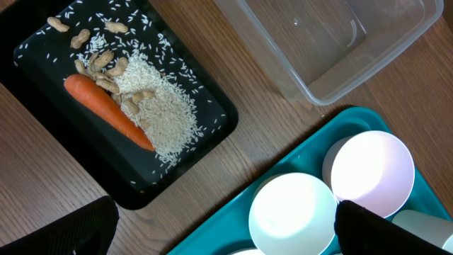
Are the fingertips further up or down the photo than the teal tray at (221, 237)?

up

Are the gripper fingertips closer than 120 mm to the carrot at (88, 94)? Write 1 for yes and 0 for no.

0

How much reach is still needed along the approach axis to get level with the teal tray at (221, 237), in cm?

15.6 cm

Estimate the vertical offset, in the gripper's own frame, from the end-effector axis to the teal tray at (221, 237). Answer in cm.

down 21.5 cm

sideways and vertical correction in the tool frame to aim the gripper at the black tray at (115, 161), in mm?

left 151 mm; down 105 mm

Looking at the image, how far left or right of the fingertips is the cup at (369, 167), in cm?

right 20.7 cm

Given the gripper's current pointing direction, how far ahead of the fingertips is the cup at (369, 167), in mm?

203 mm

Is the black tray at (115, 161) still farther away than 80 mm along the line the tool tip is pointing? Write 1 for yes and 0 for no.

1

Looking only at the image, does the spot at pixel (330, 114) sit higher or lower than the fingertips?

higher

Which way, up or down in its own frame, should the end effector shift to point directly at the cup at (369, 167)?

down

